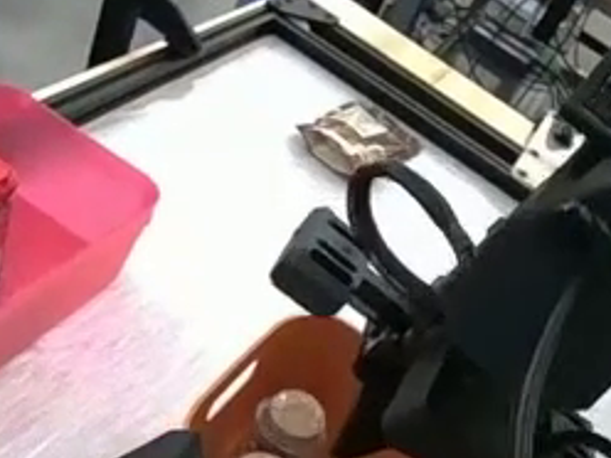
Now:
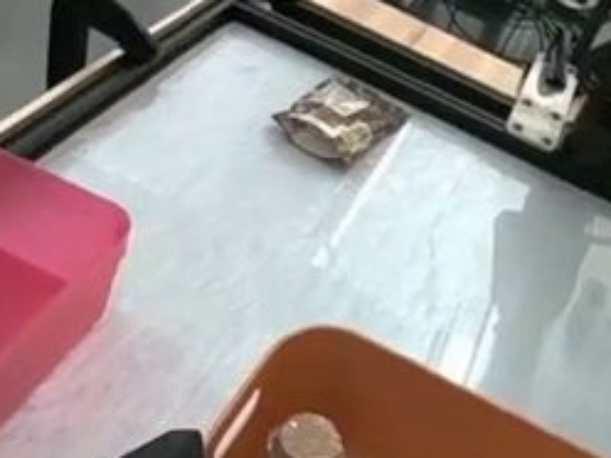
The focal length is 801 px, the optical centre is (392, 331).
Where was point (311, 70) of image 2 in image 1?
[338, 90]
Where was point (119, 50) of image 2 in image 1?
[163, 42]
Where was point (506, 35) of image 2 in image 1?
[520, 94]
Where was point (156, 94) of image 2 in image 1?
[191, 89]
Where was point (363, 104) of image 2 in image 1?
[381, 129]
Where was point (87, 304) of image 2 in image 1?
[105, 265]
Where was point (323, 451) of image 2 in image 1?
[307, 427]
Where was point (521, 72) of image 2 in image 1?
[531, 125]
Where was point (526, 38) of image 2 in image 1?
[538, 100]
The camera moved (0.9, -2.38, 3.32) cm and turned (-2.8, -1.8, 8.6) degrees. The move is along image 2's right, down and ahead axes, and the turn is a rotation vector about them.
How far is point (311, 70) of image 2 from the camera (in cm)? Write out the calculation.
Same point in image 1: (338, 90)
Lens distortion: small
Without the rotation = (338, 90) rotated by (2.8, 1.8, -8.6) degrees = (324, 57)
Parallax in x = 324 - 311 = 13 px
Pixels from centre = 324 - 392 = -68 px
Depth = (focal length * move right - pixels from centre * move ahead) / parallax = (801 * 0.9 - (-68) * 3.32) / 13 = (720.9 - (-225.76)) / 13 = 946.66 / 13 = 72.8 cm
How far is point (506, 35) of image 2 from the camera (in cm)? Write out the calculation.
Same point in image 1: (520, 94)
Lens distortion: small
Without the rotation = (520, 94) rotated by (2.8, 1.8, -8.6) degrees = (507, 31)
Parallax in y = 31 - 35 = -4 px, too small to triangulate
Depth ≈ 257.3 cm
